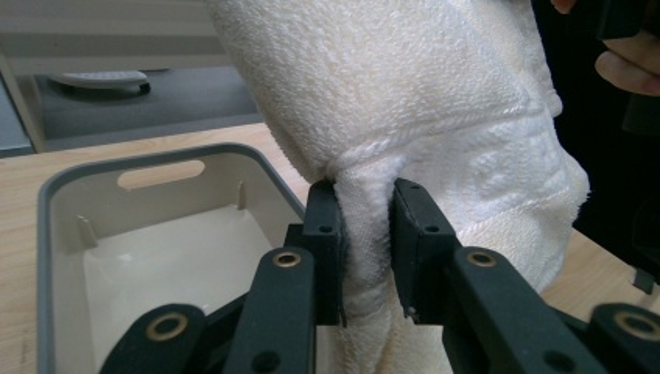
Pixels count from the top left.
What depth does the camera see the point at 402,329 at in millimetres? Tell me briefly. -> 91 millimetres, roughly.
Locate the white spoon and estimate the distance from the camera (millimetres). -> I can't find the white spoon in this picture.
What distance separates the point at 480,103 from the camera in millimetres? Tell me briefly. -> Around 122 millimetres.
